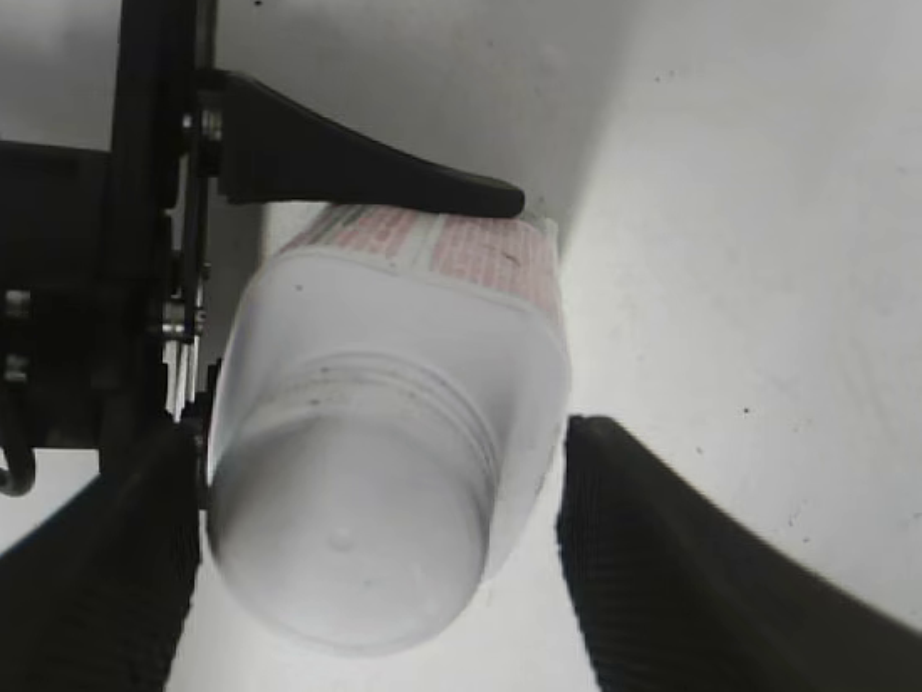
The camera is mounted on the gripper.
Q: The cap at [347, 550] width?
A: 3.8 centimetres
